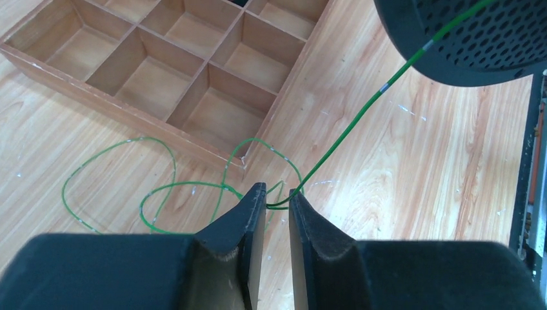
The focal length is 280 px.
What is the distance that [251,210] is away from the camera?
0.106 m

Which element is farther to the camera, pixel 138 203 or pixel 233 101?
pixel 233 101

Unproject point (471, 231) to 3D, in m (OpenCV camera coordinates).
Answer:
(0.231, 0.088, 0.329)

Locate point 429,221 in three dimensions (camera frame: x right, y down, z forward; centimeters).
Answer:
(17.8, 7.4, 32.4)

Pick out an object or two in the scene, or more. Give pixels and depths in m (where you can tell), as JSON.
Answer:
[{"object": "tabletop", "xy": [420, 181], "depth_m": 0.340}, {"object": "divided wooden tray", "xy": [129, 112], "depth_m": 0.256}, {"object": "cable", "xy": [349, 126]}]

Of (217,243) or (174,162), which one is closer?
(217,243)

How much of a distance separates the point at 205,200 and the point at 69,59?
22.5 centimetres

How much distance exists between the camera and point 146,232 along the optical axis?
0.268m

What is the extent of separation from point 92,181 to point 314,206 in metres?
0.229

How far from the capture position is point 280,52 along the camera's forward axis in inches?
13.87

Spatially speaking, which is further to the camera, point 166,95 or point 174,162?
point 166,95

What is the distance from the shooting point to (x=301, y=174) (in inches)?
12.47

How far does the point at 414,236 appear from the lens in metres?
0.315

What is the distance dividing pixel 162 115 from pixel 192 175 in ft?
0.251

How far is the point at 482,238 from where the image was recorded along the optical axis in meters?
0.328

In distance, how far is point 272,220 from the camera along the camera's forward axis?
29.3 centimetres

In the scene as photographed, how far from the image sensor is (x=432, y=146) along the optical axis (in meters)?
0.361

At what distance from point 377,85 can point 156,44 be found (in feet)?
0.923
